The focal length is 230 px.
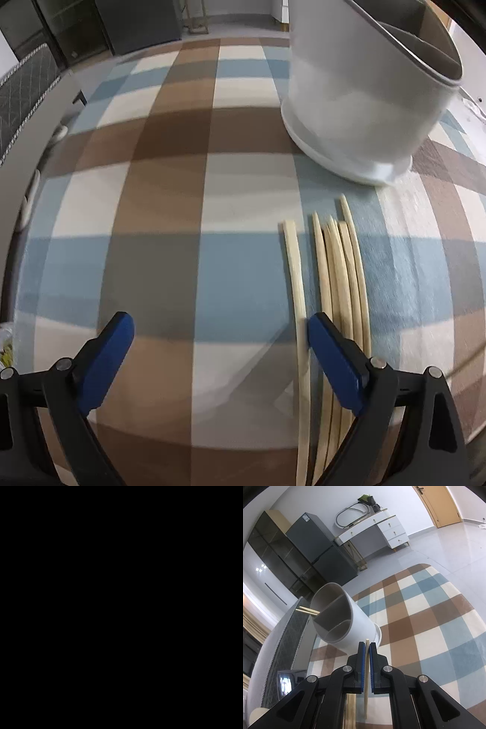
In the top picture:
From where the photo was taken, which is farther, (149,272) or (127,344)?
(149,272)

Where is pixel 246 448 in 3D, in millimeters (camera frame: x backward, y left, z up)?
(-89, -6, -111)

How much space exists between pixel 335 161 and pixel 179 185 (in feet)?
0.344

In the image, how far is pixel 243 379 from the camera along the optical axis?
0.105 meters

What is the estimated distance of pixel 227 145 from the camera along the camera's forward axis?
0.163 m

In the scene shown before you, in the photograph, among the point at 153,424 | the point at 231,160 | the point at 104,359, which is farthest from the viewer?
the point at 231,160

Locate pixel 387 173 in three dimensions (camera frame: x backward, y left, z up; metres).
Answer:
(-0.132, -0.101, 0.049)

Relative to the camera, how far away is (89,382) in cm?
5.5

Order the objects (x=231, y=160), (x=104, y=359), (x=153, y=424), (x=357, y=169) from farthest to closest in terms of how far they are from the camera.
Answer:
1. (x=231, y=160)
2. (x=357, y=169)
3. (x=153, y=424)
4. (x=104, y=359)

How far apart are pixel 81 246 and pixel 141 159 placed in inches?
3.16

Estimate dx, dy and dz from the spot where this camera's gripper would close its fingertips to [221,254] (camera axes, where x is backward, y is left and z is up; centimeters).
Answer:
(-0.3, -0.1, 3.4)

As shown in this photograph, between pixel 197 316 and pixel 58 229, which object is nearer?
pixel 197 316

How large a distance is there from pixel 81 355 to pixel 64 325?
0.075 meters

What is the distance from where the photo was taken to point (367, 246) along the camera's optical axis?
133 millimetres

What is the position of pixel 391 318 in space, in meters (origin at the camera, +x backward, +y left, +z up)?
(-0.115, -0.093, -0.045)

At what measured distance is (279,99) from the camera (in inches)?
7.46

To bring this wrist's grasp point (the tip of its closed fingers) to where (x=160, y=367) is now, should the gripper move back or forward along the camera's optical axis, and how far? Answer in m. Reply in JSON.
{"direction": "back", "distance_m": 0.022}

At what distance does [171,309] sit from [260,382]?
0.206 ft

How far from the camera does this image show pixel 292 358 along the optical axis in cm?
10.9

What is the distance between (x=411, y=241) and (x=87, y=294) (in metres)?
0.224

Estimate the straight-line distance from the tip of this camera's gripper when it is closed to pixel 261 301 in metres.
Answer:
0.026

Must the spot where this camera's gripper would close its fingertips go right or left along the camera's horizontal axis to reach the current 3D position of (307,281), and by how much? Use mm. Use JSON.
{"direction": "right", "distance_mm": 49}

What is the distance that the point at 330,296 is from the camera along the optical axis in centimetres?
11.9

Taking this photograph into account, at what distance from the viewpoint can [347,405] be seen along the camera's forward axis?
0.064 meters

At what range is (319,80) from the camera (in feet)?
0.320

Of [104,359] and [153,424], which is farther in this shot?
[153,424]

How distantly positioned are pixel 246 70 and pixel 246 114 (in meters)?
0.099
